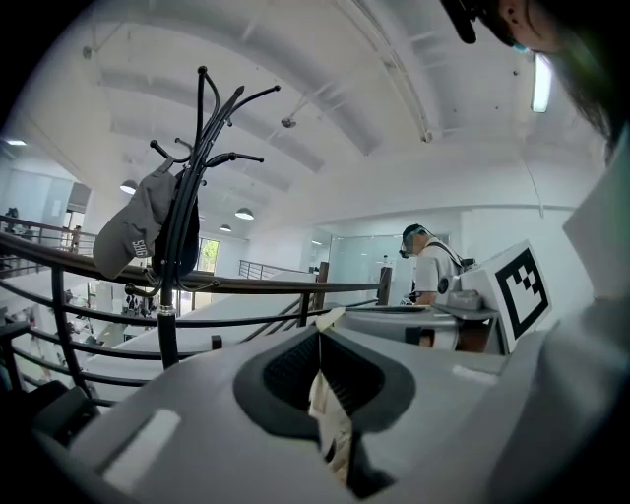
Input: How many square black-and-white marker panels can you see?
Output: There is one square black-and-white marker panel.
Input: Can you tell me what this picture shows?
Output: It shows a wide-angle view past a gripper's dark jaws of a bright white indoor space, with a cap on a black coat rack, a curved railing and a person in a light shirt and dark cap.
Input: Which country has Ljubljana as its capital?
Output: Slovenia
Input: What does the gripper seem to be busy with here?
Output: It seems to be gripping a thin, pale item between its dark jaws.
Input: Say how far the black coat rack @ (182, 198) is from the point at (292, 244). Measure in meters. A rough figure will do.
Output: 3.9 m
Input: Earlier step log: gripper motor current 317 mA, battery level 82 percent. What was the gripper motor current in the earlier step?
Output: 317 mA
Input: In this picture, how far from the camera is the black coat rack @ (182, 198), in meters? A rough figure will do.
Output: 0.3 m
